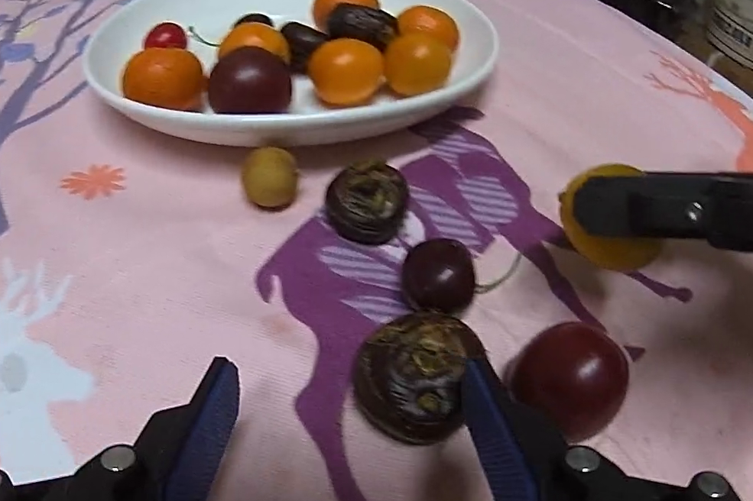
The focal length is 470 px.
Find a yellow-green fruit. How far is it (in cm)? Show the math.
Pixel: (268, 174)
Edges: (270, 147), (270, 208)
Apparent size = 208 − 147 = 61 px
Real size ≈ 2.5 cm
Distance = focal length × real size / apparent size = 470 × 2.5 / 61 = 19.3 cm
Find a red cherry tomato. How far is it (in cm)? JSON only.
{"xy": [166, 36], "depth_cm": 24.7}
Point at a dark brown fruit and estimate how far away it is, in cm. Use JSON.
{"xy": [408, 374], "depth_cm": 13.3}
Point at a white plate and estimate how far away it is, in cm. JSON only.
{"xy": [204, 1], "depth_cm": 31.6}
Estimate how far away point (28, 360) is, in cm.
14.4
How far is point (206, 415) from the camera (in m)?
0.095
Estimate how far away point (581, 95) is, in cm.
27.5
